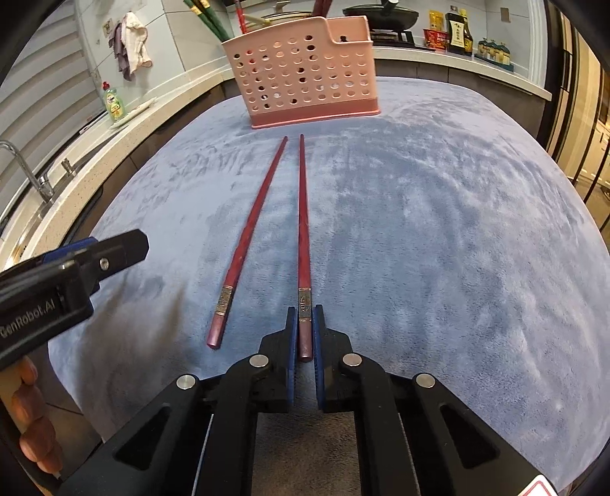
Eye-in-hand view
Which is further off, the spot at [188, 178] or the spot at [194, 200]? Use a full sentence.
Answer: Comparing the spot at [194, 200] and the spot at [188, 178], the more distant object is the spot at [188, 178].
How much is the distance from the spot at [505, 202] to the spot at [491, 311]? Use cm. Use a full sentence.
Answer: The actual distance between the spot at [505, 202] and the spot at [491, 311] is close to 10.7 cm.
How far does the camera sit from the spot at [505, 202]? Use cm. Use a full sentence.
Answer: In camera coordinates, the spot at [505, 202] has a depth of 14.2 cm.
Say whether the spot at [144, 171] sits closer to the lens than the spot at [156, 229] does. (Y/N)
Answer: N.
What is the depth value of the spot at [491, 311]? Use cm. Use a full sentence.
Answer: In this image, the depth of the spot at [491, 311] is roughly 10.1 cm.
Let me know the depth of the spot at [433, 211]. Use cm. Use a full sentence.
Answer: The spot at [433, 211] lies at roughly 15.1 cm from the camera.
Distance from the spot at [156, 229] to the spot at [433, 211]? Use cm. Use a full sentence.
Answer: Taking depth into account, the spot at [433, 211] and the spot at [156, 229] are 25.2 cm apart.
